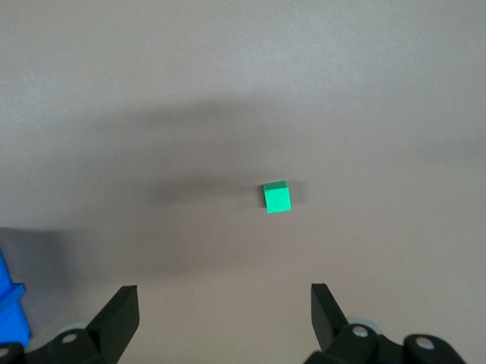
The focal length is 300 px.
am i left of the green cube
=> yes
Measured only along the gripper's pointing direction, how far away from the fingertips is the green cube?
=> 26.8 centimetres
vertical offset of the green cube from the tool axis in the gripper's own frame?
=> 1.3 centimetres up
